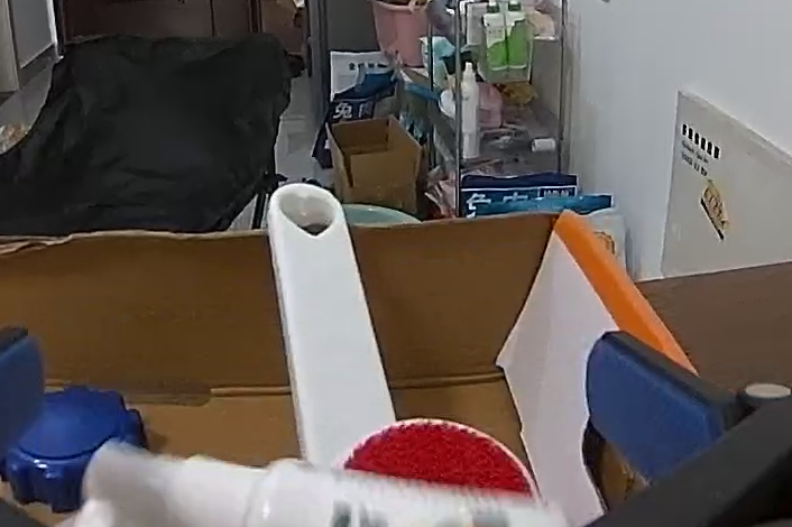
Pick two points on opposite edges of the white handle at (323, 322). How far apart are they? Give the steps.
Real size: about 2.7 cm
Edge pixels: (280, 329), (369, 315)
Size in pixels = sqrt((369 - 280)^2 + (329 - 315)^2) = 90 px
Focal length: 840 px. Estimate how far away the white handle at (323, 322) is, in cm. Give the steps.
Depth = focal length * real size / size in pixels = 840 * 2.7 / 90 = 25.2 cm
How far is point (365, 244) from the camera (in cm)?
29.0
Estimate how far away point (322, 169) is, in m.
2.354
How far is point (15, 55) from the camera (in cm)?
381.4
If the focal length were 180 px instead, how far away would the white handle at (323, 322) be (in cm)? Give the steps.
Depth = focal length * real size / size in pixels = 180 * 2.7 / 90 = 5.4 cm
